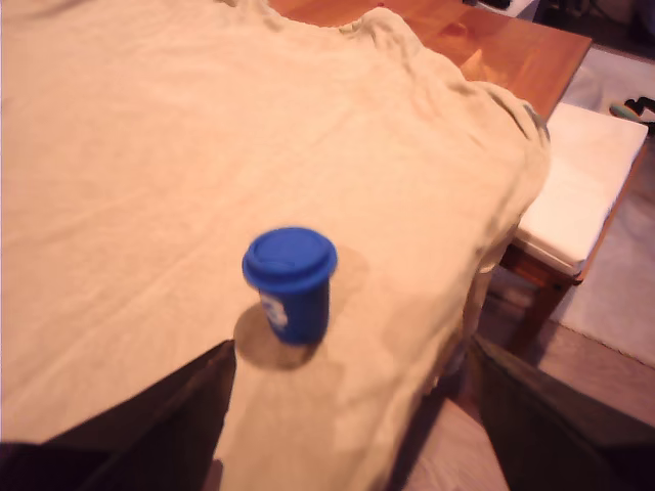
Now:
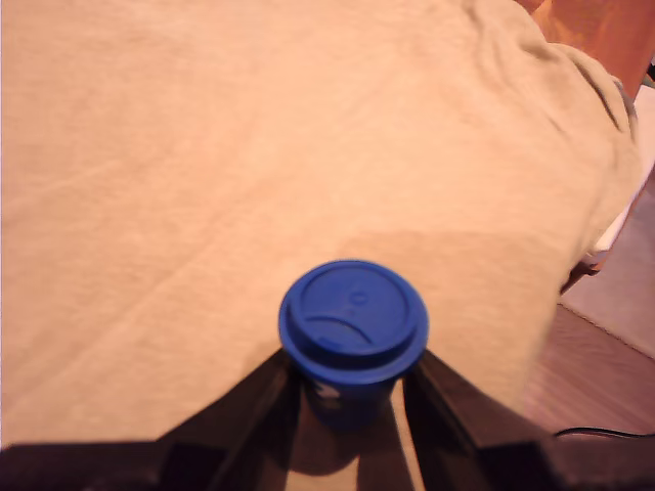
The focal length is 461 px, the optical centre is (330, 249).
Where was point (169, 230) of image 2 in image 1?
[183, 228]
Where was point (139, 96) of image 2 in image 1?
[159, 146]
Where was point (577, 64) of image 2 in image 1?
[492, 95]
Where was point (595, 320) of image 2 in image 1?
[608, 343]
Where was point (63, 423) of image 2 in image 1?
[118, 343]
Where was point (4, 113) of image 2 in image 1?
[65, 163]
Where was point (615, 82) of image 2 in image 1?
[524, 104]
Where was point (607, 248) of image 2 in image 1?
[584, 257]
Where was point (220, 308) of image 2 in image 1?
[221, 273]
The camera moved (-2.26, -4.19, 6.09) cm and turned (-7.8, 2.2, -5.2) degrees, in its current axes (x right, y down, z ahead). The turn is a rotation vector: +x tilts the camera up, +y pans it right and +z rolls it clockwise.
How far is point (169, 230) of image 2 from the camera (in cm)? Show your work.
Same point in image 1: (183, 228)
Lens distortion: small
Corrected for the turn = (183, 228) rotated by (7.8, -2.2, 5.2) degrees = (166, 149)
Disparity in y = 149 - 230 = -81 px
Pixels from centre = 149 - 249 = -100 px
Depth = (focal length × move down - pixels from centre × move ahead) / disparity = (461 × (-4.19) - (-100) × 6.09) / (-81) = (-1931.59 - (-609)) / (-81) = -1322.59 / (-81) = 16.3 cm
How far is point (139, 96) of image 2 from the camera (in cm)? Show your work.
Same point in image 1: (159, 146)
Lens distortion: small
Corrected for the turn = (159, 146) rotated by (7.8, -2.2, 5.2) degrees = (144, 58)
Disparity in y = 58 - 96 = -38 px
Pixels from centre = 58 - 249 = -191 px
Depth = (focal length × move down - pixels from centre × move ahead) / disparity = (461 × (-4.19) - (-191) × 6.09) / (-38) = (-1931.59 - (-1163.19)) / (-38) = -768.4 / (-38) = 20.2 cm
